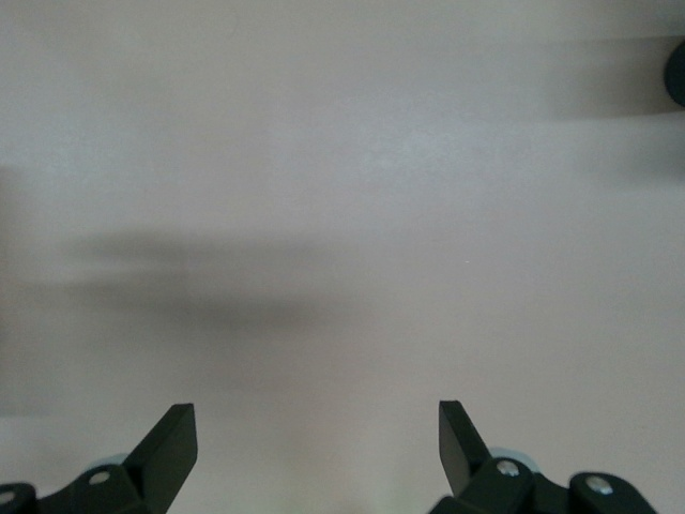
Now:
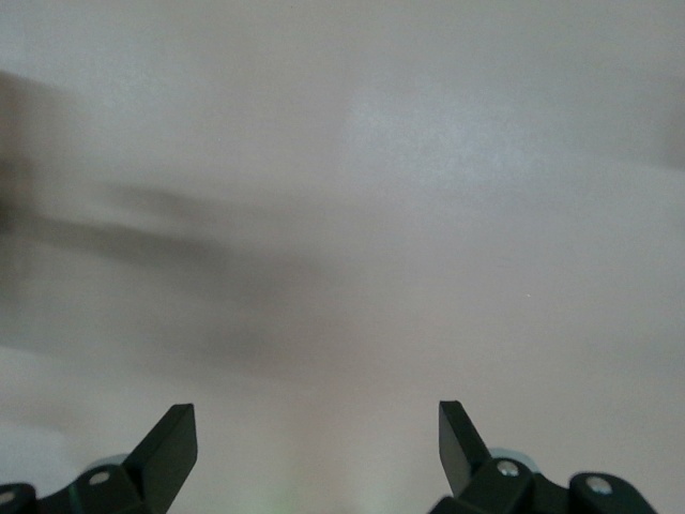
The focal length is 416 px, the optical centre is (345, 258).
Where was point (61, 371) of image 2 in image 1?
[53, 428]
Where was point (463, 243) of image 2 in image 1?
[396, 228]
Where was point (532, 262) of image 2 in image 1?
[462, 232]
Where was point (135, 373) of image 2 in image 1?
[123, 415]
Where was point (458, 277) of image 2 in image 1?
[399, 260]
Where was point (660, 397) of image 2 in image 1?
[614, 332]
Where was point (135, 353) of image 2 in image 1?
[120, 396]
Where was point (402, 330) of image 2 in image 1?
[361, 320]
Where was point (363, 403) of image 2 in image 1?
[341, 398]
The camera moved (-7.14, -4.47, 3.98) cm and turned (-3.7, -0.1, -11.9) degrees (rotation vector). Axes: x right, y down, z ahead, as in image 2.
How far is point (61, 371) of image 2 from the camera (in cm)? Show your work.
Same point in image 1: (53, 428)
Lens distortion: small
Corrected for the turn = (53, 428) rotated by (3.7, 0.1, 11.9) degrees = (34, 336)
Disparity in y = 336 - 371 = -35 px
Pixels from centre = 336 - 258 = 78 px
Depth = (focal length × move down - pixels from centre × move ahead) / disparity = (416 × (-4.47) - 78 × 3.98) / (-35) = (-1859.52 - 310.44) / (-35) = -2169.96 / (-35) = 62.0 cm
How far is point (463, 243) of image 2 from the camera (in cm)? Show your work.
Same point in image 1: (396, 228)
Lens distortion: small
Corrected for the turn = (396, 228) rotated by (3.7, 0.1, 11.9) degrees = (405, 212)
Disparity in x = 405 - 463 = -58 px
Pixels from centre = 405 - 345 = 60 px
Depth = (focal length × move right - pixels from centre × move ahead) / disparity = (416 × (-7.14) - 60 × 3.98) / (-58) = (-2970.24 - 238.8) / (-58) = -3209.04 / (-58) = 55.3 cm
